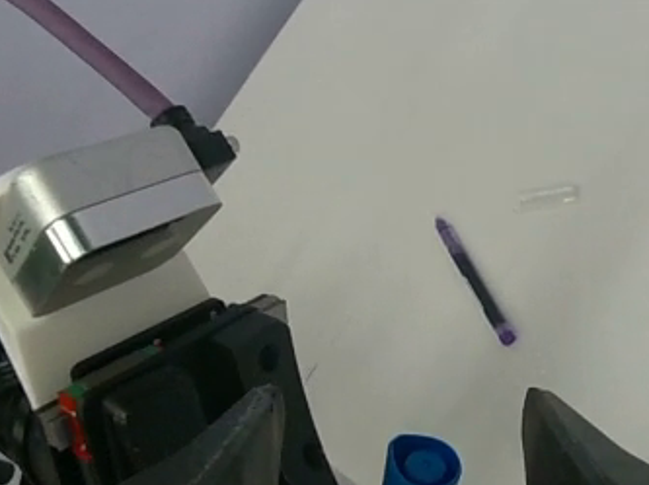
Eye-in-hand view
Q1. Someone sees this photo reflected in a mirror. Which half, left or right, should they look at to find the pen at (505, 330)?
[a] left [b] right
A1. a

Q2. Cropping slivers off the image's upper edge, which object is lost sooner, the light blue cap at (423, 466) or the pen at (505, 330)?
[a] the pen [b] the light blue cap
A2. a

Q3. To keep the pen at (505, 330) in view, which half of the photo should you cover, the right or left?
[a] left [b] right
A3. a

